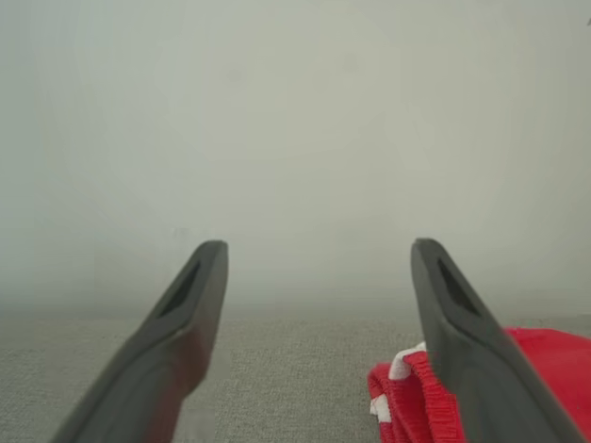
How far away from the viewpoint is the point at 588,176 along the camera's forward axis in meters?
0.409

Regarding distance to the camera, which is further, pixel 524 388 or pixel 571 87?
pixel 571 87

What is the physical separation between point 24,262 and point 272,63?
345 mm

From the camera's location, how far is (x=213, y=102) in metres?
0.393

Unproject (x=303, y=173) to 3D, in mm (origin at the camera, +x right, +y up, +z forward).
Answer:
(8, 44, 428)

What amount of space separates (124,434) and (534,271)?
502 millimetres

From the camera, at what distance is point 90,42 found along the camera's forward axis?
0.368 metres

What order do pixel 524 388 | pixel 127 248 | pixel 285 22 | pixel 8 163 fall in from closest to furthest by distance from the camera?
pixel 524 388
pixel 285 22
pixel 8 163
pixel 127 248

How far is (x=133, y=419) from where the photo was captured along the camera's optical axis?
0.067 metres

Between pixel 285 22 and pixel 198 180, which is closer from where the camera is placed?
pixel 285 22

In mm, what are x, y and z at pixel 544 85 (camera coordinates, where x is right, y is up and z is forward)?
(208, 114, 365)

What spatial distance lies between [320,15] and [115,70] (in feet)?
0.564

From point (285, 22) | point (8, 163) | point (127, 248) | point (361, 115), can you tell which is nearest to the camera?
point (285, 22)

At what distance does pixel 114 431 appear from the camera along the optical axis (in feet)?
0.211

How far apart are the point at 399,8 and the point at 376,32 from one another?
0.024 m

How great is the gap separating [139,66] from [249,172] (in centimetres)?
12.7

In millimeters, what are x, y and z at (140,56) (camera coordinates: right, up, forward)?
(-123, 132, 373)

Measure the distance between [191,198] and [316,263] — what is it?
14.4cm

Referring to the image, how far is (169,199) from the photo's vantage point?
1.482 feet

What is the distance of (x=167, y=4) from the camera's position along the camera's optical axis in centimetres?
34.8

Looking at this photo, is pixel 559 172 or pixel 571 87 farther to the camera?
pixel 559 172

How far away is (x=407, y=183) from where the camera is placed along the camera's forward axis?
0.427 meters

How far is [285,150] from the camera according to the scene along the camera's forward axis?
16.33 inches
